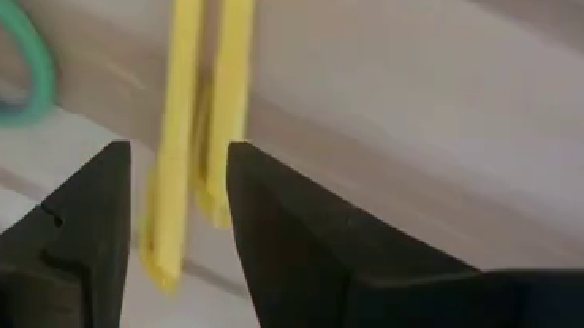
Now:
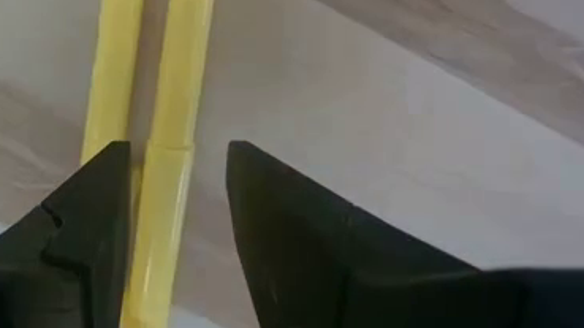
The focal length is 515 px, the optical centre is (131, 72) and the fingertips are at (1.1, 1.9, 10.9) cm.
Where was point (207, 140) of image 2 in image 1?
[263, 58]
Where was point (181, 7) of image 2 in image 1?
out of view
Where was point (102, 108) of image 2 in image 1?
[179, 39]
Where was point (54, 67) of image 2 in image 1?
[144, 5]
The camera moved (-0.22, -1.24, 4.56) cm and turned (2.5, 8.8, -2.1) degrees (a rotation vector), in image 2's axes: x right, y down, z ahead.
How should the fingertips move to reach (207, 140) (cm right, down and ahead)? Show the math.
Match in image 1: (263, 58)
Lens distortion: small
With the camera's turn undone = (263, 58) rotated by (-2.5, -8.8, 2.1) degrees = (181, 84)
Shift in y = 84 - 140 = -56 px
Pixels from centre = 84 - 72 = 12 px
Depth = (focal length * move down - pixels from centre * move ahead) / shift = (515 * (-1.24) - 12 * 4.56) / (-56) = (-638.6 - 54.72) / (-56) = -693.32 / (-56) = 12.4 cm
Right of the camera = (x - centre x) * depth / focal length = (207 - 131) * 12.4 / 515 = 1.8 cm
Down from the camera = (y - centre y) * depth / focal length = (140 - 72) * 12.4 / 515 = 1.6 cm
From the fingertips = (right, down, depth) - fingertips = (1.8, 1.6, 12.4) - (1.1, 1.9, 10.9) = (0.7, -0.3, 1.5) cm
Would closing now pinch that exact spot? maybe
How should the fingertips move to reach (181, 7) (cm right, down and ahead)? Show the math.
Match in image 1: out of view, so can't triangulate
Estimated depth ~ 11.4 cm
Right of the camera = (x - centre x) * depth / focal length = (181 - 131) * 11.4 / 515 = 1.1 cm
Down from the camera = (y - centre y) * depth / focal length = (7 - 72) * 11.4 / 515 = -1.4 cm
From the fingertips = (right, down, depth) - fingertips = (1.1, -1.4, 11.4) - (1.1, 1.9, 10.9) = (0.0, -3.3, 0.5) cm
Would closing now pinch that exact spot? no
